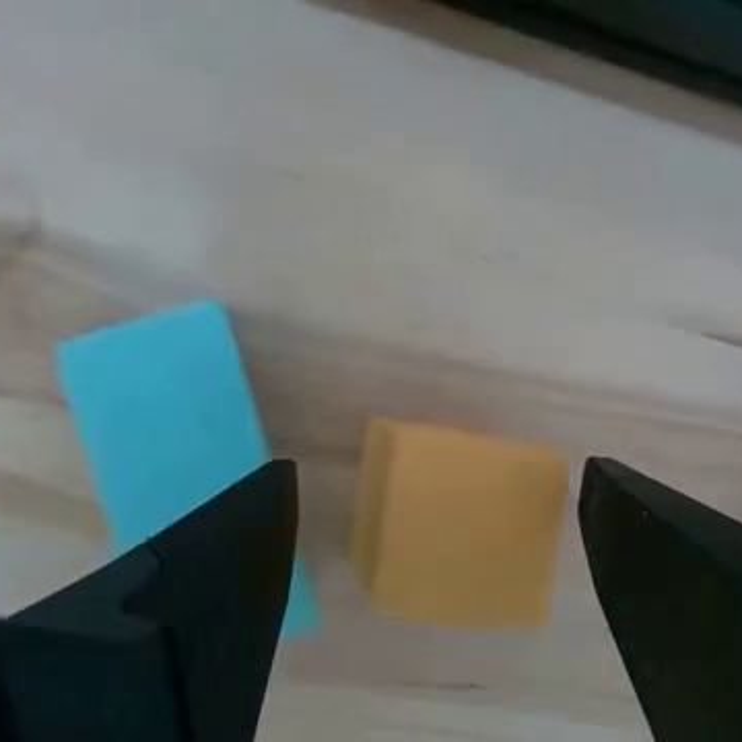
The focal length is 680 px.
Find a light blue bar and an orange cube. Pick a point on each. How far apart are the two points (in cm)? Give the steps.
Light blue bar: pixel (170, 437), depth ≈ 11.6 cm
Orange cube: pixel (458, 518), depth ≈ 11.0 cm
Gap in the image plane ≈ 5.1 cm
Depth gap = 11.6 − 11.0 = 0.6 cm
Distance = √(gap in the image plane² + depth gap²) = √(5.1² + 0.6²) = 5.1 cm
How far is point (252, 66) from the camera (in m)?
0.132
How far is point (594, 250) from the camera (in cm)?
14.5
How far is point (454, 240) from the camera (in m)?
0.139
